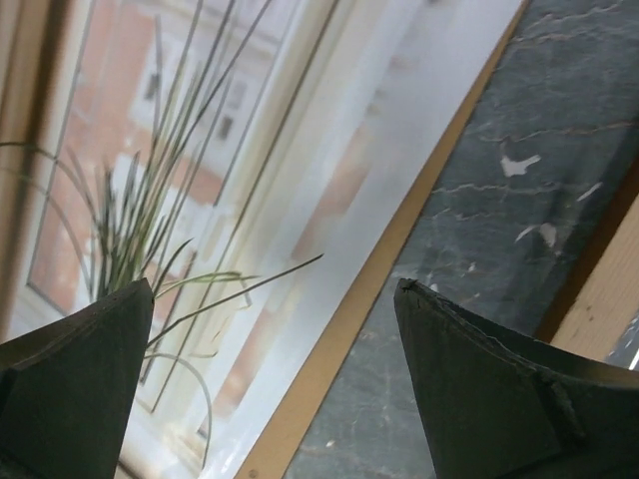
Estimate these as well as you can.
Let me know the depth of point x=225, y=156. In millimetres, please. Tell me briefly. 184 mm.
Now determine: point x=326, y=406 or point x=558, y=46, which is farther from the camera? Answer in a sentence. It would be point x=326, y=406.
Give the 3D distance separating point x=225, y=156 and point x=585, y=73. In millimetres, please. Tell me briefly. Around 131 mm.
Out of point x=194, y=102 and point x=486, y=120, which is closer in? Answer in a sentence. Point x=486, y=120 is nearer the lens.
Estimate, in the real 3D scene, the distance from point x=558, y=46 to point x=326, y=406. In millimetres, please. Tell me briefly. Close to 161 mm.
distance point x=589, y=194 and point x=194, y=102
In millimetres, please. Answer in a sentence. I'd say 152 mm.
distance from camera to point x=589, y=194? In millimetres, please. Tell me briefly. 145 mm from the camera.
